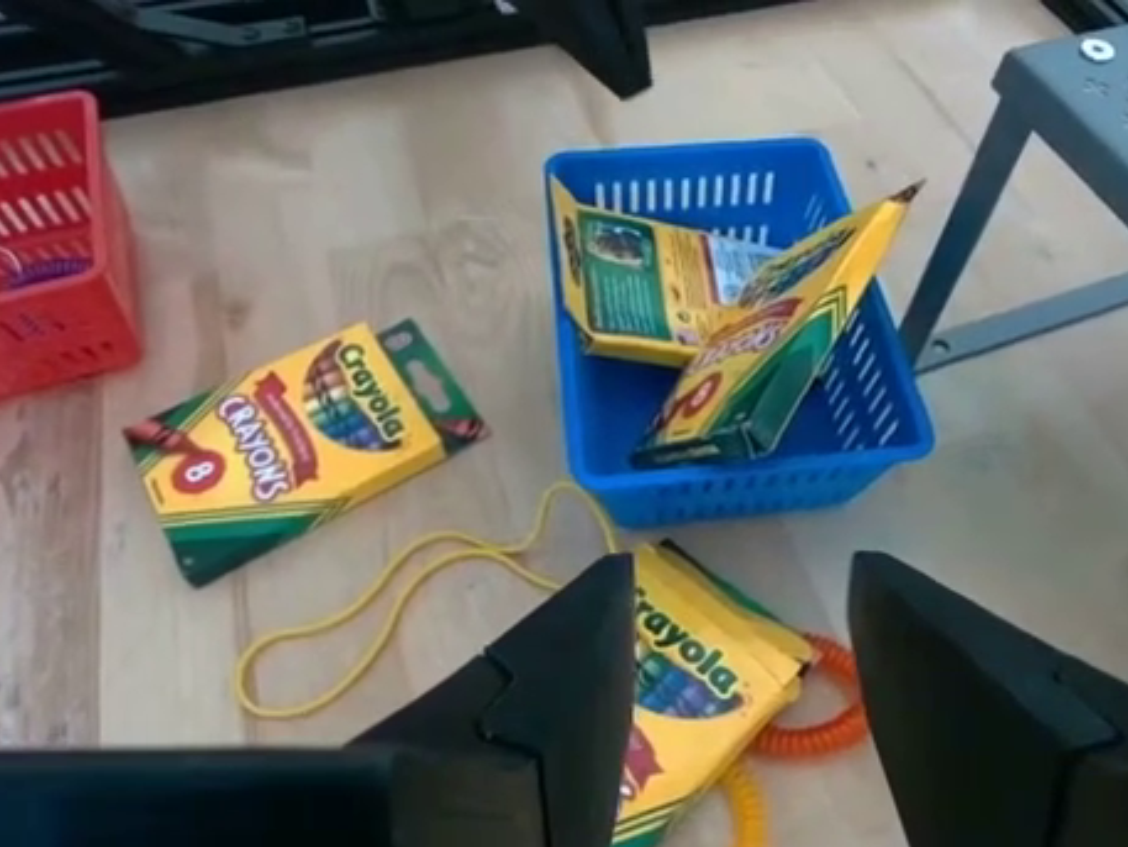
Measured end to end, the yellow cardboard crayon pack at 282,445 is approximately 4.5 inches.
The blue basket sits 13.1 inches from the camera.
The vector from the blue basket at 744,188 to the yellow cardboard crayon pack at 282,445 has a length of 8.2 inches.
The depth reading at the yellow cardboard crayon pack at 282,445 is 11.5 inches.
